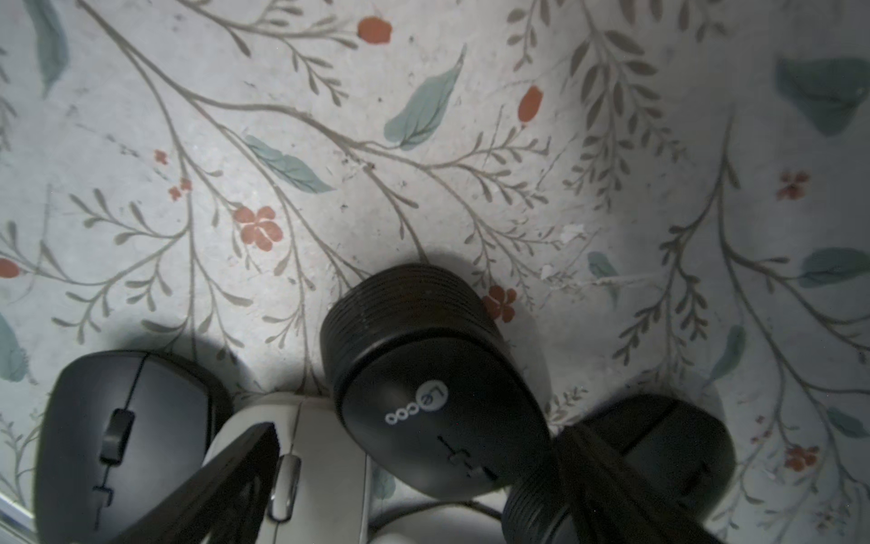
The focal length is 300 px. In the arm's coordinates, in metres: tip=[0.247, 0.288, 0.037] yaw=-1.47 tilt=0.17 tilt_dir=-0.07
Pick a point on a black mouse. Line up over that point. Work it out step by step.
Black mouse: at (137, 412)
Spot straight below the gripper: (424, 440)
Gap right in the picture ≈ -0.097 m
Gap up in the picture ≈ 0.001 m
Picture right, in the arm's axes = (cos(yaw), sin(yaw)) = (cos(-1.47), sin(-1.47)) = (0.101, -0.995)
Picture up, in the arm's axes = (-sin(yaw), cos(yaw)) = (0.995, 0.101)
Move = gap right × picture right + gap up × picture up = -0.097 × (0.101, -0.995) + 0.001 × (0.995, 0.101) = (-0.009, 0.097) m
New position = tip + move = (0.247, 0.288) + (-0.009, 0.097) = (0.238, 0.385) m
Distance to move = √((-0.009)² + 0.097²) = 0.097 m
Lined up before the move (within 0.02 m)? 0.097 ≥ 0.02, so no
